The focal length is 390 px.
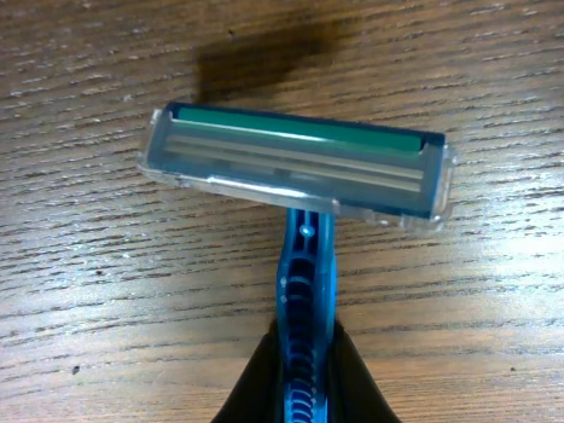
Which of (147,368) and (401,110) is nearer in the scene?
(401,110)

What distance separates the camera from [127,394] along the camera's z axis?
4.45 inches

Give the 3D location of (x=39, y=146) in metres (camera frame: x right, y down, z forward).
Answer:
(-0.044, -0.012, 0.074)

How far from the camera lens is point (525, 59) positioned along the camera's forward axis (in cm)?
5.8

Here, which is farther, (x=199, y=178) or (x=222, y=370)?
(x=222, y=370)

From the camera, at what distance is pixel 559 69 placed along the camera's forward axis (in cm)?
5.8

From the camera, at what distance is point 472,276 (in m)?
0.081

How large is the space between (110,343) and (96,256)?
1.12 inches

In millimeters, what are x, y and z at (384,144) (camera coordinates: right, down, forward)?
(13, -9, 50)

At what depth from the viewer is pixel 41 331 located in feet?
0.331

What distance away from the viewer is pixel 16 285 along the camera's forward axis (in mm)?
93

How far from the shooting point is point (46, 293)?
93 millimetres

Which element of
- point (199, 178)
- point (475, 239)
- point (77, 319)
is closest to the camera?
point (199, 178)

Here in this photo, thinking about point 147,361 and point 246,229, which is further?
point 147,361

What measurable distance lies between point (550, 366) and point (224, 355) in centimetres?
8.4

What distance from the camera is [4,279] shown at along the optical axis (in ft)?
0.301

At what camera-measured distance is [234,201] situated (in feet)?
0.250

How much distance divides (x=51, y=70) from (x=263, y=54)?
3.5 centimetres

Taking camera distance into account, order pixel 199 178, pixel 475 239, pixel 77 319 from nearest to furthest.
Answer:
pixel 199 178, pixel 475 239, pixel 77 319

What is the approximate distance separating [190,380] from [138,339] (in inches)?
0.76

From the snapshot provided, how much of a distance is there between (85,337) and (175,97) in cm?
6.9

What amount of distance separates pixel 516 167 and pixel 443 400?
7.2 centimetres

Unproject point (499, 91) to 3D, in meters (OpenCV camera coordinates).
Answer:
(0.035, -0.019, 0.061)
